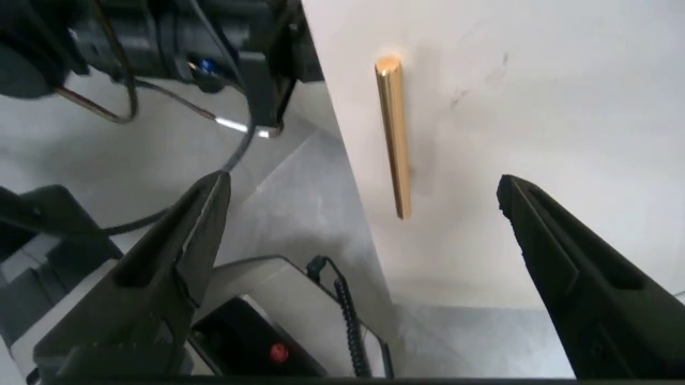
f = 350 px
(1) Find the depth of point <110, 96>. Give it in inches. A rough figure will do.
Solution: ~24 in
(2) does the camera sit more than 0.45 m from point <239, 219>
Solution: Yes
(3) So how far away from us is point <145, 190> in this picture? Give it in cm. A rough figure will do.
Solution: ~74 cm
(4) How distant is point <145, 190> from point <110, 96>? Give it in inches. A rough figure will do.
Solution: ~8 in
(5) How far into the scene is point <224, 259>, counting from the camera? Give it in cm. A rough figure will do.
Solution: ~90 cm
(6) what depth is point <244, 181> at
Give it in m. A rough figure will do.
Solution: ~0.94 m
